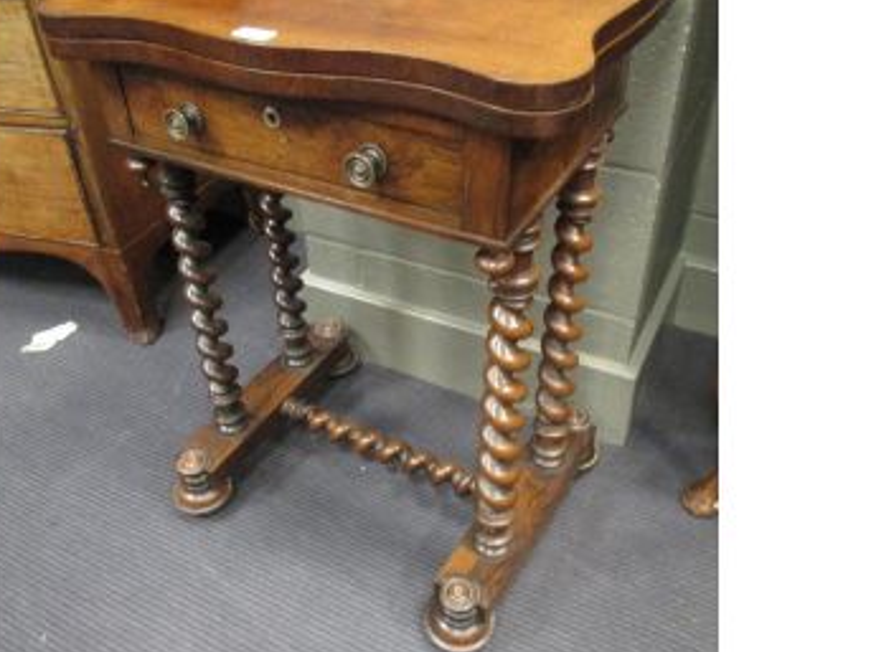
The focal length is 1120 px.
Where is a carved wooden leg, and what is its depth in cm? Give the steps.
Location: (498, 455)
Edge pixels: (463, 648), (524, 232)
Span in the image = sqrt((524 - 463)^2 + (648 - 232)^2) = 420 px
Real span ≈ 45.3 cm
Distance from the camera = focal length * real span / span in the image = 1120 * 45.3 / 420 = 120.8 cm
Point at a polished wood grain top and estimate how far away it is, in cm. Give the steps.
Location: (377, 16)
Edge pixels: (41, 11), (656, 16)
Span in the image = sqrt((656 - 41)^2 + (16 - 11)^2) = 615 px
Real span ≈ 55.9 cm
Distance from the camera = focal length * real span / span in the image = 1120 * 55.9 / 615 = 101.8 cm
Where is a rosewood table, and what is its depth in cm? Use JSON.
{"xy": [387, 143], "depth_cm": 98.7}
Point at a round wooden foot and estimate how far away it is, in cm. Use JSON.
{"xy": [458, 617], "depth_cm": 125.4}
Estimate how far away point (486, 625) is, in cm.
127.1
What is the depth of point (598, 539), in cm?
138.0
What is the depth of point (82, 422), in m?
1.62
